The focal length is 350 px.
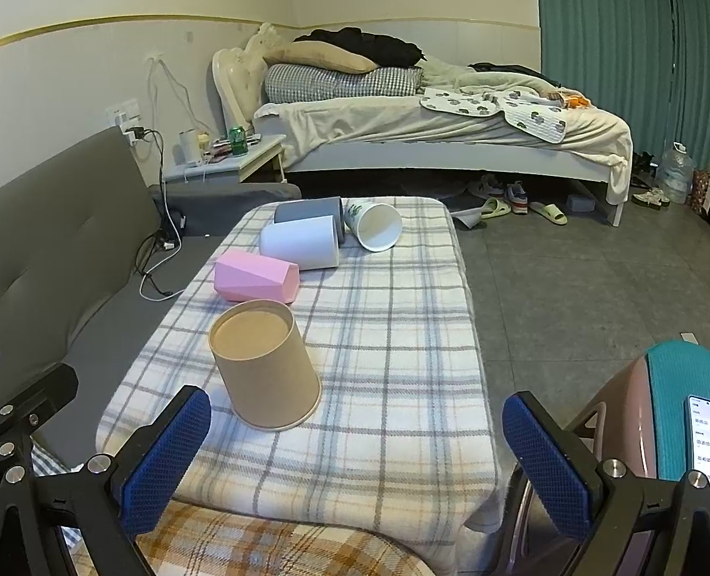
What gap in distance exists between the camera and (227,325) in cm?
28.7

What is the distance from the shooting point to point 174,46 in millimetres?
1153

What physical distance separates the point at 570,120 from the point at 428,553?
1793mm

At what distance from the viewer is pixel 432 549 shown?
0.680 feet

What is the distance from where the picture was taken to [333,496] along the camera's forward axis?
9.08 inches

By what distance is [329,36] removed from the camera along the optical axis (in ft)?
5.430

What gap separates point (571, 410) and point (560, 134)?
4.105 ft

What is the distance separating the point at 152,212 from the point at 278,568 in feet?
3.833

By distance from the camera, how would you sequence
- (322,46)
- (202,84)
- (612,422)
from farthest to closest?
1. (322,46)
2. (202,84)
3. (612,422)

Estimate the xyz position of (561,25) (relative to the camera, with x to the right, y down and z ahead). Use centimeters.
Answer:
(182.4, -233.0, 205.2)

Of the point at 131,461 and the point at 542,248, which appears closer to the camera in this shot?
the point at 131,461

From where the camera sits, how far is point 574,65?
2.252 meters

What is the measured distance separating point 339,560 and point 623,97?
12.749ft

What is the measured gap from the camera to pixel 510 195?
171.4 centimetres

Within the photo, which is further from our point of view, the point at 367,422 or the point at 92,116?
the point at 92,116

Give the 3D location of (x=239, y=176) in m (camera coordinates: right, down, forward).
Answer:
(-0.438, -0.422, 1.233)

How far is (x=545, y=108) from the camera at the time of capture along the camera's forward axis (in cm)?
136.9

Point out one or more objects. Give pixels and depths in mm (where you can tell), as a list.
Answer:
- teal stool (695, 379)
- brown cup (265, 368): 253 mm
